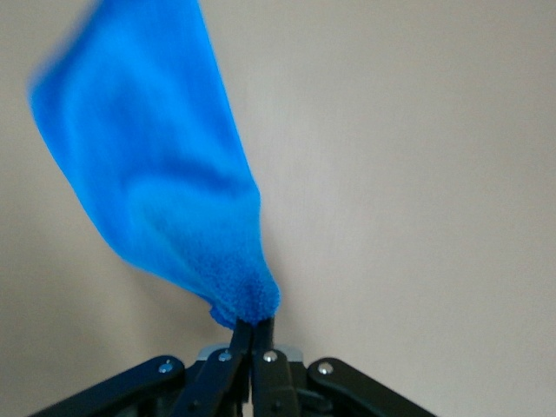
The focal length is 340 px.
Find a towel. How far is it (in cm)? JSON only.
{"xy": [130, 108], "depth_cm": 22.5}
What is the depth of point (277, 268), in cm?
27.0
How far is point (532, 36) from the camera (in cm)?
28.0
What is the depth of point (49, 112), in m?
0.23
